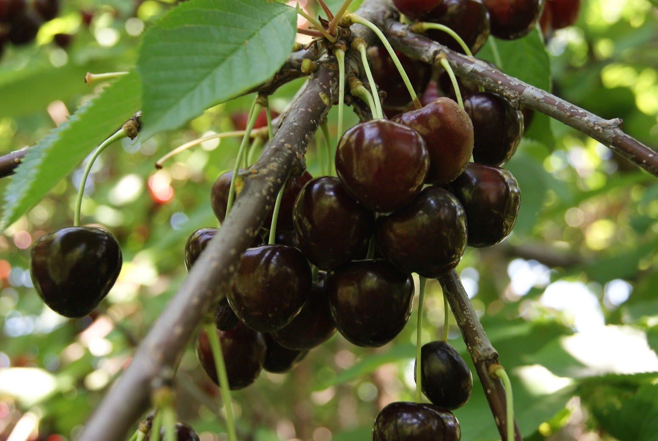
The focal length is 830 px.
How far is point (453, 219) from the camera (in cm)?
21.0
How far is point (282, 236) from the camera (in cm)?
25.5
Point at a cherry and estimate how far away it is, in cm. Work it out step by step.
Position in the image: (75, 268)
Edge pixels: (43, 299), (111, 233)
Apparent size = sqrt((111 - 43)^2 + (299 - 233)^2) = 95 px
True size ≈ 2.7 cm
Distance from the camera = focal length * true size / apparent size = 830 * 2.7 / 95 = 23.6 cm
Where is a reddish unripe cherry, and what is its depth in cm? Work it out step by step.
Position in the image: (382, 164)
Edge pixels: (340, 140), (421, 185)
Apparent size = sqrt((421 - 340)^2 + (185 - 140)^2) = 93 px
True size ≈ 2.3 cm
Distance from the camera = focal length * true size / apparent size = 830 * 2.3 / 93 = 20.5 cm
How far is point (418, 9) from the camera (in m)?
0.261
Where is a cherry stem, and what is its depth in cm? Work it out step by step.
Position in the image: (419, 336)
Edge pixels: (418, 402), (420, 275)
Apparent size = sqrt((420 - 418)^2 + (402 - 275)^2) = 127 px
True size ≈ 3.5 cm
Distance from the camera = focal length * true size / apparent size = 830 * 3.5 / 127 = 22.9 cm
